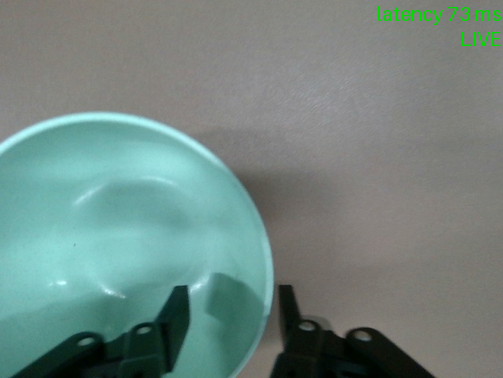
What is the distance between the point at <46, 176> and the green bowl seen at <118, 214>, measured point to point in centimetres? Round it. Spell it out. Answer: four centimetres
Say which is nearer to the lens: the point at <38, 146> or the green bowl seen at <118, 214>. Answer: the point at <38, 146>
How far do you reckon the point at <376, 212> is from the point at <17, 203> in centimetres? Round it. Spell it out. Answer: eighteen centimetres
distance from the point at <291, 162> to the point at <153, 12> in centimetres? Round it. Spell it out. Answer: ten centimetres
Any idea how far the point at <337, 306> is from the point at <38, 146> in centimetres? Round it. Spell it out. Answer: seventeen centimetres
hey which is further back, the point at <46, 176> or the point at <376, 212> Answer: the point at <376, 212>
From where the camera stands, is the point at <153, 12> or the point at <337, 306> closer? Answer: the point at <153, 12>
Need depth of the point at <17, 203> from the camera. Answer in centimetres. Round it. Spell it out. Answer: fourteen centimetres
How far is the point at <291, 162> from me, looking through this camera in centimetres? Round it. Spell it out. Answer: sixteen centimetres
